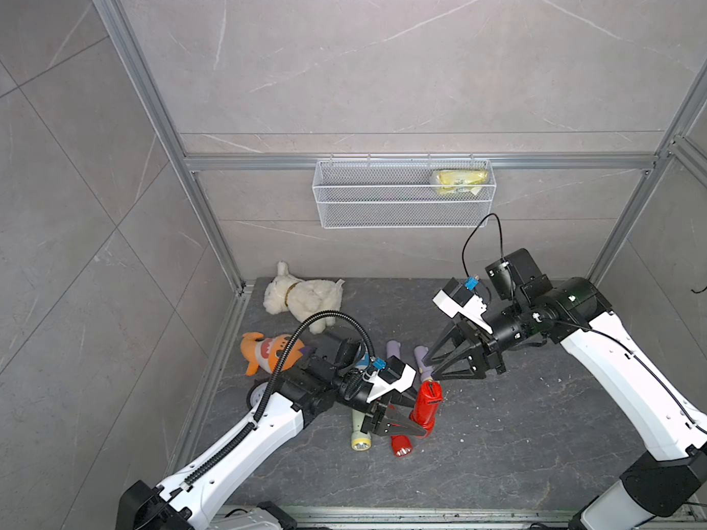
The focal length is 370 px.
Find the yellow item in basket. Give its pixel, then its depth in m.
(452, 181), 0.864 m
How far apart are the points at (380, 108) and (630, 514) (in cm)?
91.0
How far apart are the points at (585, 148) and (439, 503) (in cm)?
91.4
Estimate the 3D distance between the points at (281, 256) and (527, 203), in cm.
76.2
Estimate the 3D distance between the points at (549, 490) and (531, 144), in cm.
81.4
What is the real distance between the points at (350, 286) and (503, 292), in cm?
73.5
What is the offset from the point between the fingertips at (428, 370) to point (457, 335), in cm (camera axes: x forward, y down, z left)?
1.2, -5.3, -4.6
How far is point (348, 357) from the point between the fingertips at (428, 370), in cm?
13.2
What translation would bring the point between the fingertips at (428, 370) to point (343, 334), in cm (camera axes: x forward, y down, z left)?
2.2, -5.4, 13.2
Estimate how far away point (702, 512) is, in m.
0.837
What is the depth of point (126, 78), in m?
0.773
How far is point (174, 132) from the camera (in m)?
0.879
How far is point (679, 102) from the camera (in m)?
0.845
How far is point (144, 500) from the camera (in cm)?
40.4
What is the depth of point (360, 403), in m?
0.608
